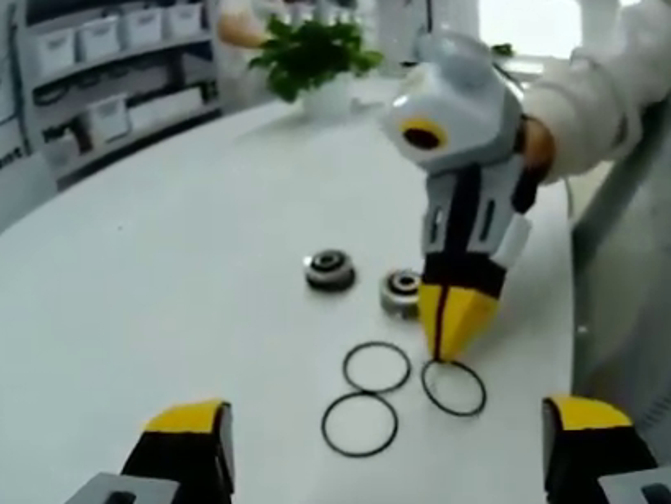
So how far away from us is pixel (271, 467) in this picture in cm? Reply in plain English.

From the viewpoint of this photo, pixel (271, 467) is 16.6 cm away.

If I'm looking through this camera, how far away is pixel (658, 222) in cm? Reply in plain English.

The camera is separated from pixel (658, 222) by 19.8 cm.

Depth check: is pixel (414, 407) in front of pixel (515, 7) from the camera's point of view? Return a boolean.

True

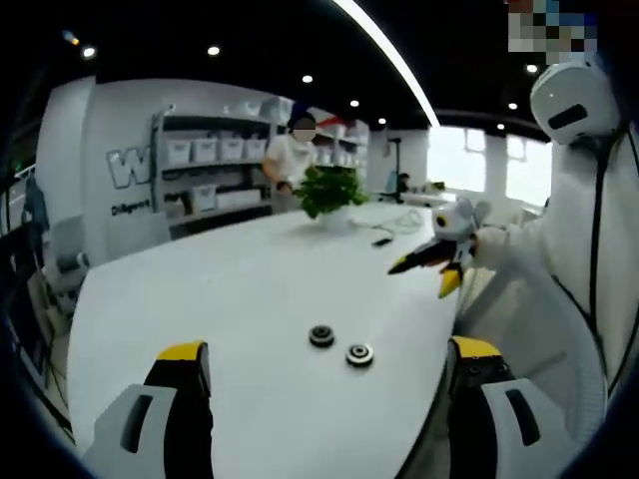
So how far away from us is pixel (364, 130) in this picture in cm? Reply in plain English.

From the viewpoint of this photo, pixel (364, 130) is 453.3 cm away.

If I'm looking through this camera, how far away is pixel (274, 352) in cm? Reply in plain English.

The camera is separated from pixel (274, 352) by 30.7 cm.

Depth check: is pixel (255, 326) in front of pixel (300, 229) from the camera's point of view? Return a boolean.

True

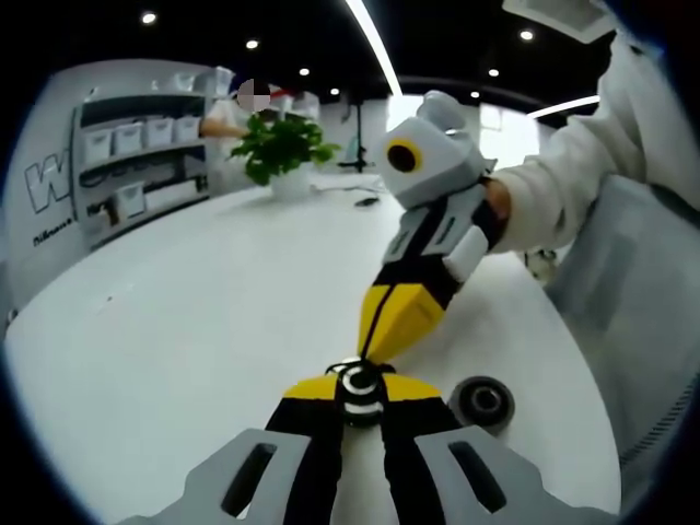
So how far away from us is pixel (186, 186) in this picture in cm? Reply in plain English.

From the viewpoint of this photo, pixel (186, 186) is 188.8 cm away.

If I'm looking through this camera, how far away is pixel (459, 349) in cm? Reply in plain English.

The camera is separated from pixel (459, 349) by 16.3 cm.

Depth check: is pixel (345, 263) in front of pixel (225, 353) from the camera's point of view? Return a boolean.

False

